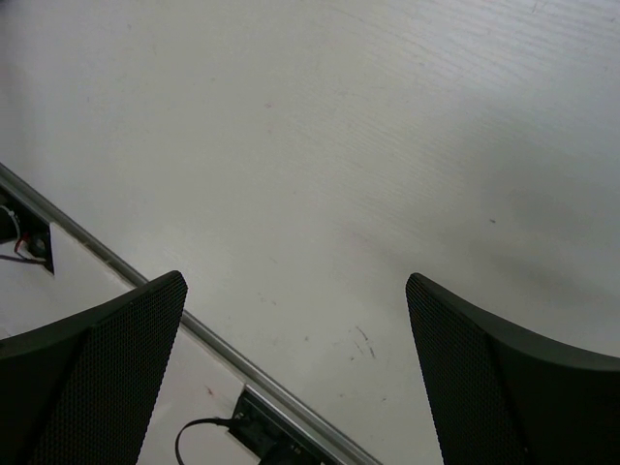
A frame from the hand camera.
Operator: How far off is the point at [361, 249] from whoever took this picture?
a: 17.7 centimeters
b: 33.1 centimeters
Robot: b
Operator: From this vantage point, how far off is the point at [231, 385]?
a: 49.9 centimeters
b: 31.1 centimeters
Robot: a
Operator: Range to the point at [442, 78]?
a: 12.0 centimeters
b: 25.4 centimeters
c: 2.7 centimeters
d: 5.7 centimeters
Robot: b
